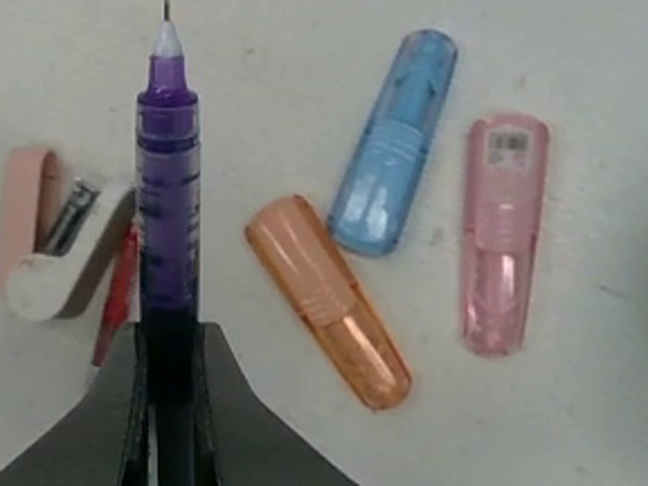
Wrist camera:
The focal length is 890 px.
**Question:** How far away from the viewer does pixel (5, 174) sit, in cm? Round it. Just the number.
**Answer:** 33

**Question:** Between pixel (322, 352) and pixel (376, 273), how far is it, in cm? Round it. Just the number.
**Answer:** 4

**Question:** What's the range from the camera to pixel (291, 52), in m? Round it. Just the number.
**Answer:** 0.34

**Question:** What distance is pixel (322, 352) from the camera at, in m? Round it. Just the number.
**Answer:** 0.34

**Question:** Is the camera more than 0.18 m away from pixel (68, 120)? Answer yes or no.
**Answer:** Yes

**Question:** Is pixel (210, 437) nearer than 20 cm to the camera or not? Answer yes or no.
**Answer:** Yes

